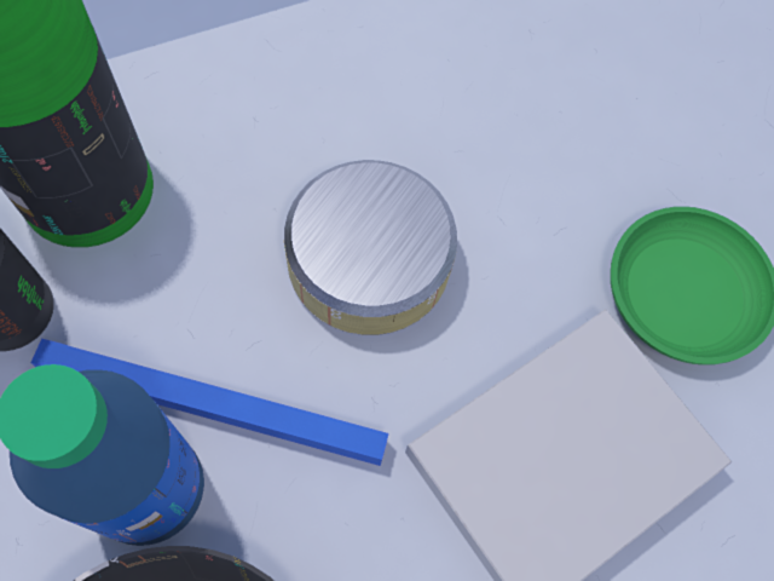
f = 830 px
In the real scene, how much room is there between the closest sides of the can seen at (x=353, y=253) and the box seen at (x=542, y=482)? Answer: 2 in.
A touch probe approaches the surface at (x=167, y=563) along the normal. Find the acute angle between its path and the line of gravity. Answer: 73 degrees.
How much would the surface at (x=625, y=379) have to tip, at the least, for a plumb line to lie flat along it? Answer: 90 degrees.
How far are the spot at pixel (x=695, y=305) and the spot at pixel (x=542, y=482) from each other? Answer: 5 in.
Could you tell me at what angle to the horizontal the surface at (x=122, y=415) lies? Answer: 65 degrees.
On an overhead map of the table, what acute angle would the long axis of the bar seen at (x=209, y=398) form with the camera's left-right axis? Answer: 15 degrees.
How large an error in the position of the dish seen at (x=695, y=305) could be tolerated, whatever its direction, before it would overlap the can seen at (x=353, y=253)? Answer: 3 in.
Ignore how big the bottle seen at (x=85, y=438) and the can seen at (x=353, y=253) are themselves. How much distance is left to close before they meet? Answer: 3 in.
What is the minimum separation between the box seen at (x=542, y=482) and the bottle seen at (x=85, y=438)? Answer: 4 in.
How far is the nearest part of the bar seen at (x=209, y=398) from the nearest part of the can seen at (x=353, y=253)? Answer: 2 in.
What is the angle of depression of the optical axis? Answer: 68 degrees.
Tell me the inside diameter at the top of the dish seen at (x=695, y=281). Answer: 3 in.
